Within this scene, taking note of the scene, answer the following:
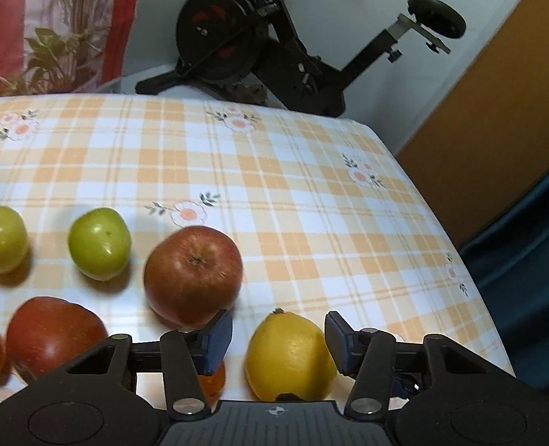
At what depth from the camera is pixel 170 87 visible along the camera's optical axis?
122.5 centimetres

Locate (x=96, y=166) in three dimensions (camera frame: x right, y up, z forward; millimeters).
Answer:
(-167, 56, 246)

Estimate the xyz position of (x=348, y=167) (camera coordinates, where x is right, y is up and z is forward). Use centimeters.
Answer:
(10.0, 7.6, 39.5)

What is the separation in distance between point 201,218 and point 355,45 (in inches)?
47.12

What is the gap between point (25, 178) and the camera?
206 millimetres

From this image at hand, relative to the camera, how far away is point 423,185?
71.9 centimetres

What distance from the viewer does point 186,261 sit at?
0.544 ft

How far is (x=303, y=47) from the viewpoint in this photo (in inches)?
34.17

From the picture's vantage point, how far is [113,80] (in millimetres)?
812

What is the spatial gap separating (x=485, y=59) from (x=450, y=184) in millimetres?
338

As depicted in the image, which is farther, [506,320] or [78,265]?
[506,320]

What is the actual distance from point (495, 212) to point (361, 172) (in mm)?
513

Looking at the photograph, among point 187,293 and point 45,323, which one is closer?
point 45,323

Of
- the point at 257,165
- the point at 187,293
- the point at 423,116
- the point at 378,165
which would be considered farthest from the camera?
the point at 423,116

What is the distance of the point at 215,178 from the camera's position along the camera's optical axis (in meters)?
0.291

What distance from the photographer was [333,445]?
0.045 metres

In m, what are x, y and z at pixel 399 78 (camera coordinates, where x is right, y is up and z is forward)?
(0.518, 0.616, 1.092)

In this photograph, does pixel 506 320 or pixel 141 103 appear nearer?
pixel 141 103

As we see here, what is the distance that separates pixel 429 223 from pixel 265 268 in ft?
0.903

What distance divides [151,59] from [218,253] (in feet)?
4.759

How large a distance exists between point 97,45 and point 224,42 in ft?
1.877

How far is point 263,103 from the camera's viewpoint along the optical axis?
52.79 inches

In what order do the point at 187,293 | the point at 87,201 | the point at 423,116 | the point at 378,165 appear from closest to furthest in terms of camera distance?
the point at 187,293 → the point at 87,201 → the point at 378,165 → the point at 423,116
